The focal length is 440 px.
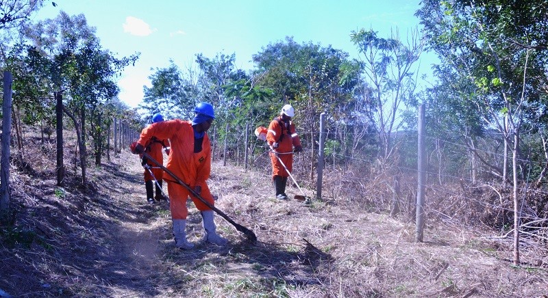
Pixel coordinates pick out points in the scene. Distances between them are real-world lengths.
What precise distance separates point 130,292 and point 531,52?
20.2 ft

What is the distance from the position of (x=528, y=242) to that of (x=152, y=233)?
4.58 meters

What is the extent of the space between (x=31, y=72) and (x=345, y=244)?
568cm

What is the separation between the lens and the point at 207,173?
5.30m

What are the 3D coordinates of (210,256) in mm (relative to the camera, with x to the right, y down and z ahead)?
(-690, 1175, 4809)

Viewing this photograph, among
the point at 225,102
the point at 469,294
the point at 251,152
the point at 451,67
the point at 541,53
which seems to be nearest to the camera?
the point at 469,294

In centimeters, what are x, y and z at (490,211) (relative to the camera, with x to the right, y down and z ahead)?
(265, 77, 539)

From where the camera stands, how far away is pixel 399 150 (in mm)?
7754

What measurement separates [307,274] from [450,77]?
10.2 m

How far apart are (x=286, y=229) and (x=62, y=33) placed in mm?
8606

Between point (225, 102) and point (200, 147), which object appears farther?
point (225, 102)

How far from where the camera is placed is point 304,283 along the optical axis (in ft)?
13.0

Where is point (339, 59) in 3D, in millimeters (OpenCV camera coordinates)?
(2924, -4027, 19734)

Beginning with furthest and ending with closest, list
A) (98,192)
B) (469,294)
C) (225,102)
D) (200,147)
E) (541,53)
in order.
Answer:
(225,102), (98,192), (541,53), (200,147), (469,294)

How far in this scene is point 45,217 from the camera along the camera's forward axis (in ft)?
18.1

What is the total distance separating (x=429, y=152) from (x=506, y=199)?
3615 millimetres

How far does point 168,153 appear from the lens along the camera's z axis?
7.46 meters

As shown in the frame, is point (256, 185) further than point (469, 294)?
Yes

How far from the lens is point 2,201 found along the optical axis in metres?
4.69

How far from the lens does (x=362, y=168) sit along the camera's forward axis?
7.91m

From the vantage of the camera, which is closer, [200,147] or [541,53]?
[200,147]

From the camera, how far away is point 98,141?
1064 centimetres

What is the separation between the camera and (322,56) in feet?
72.3
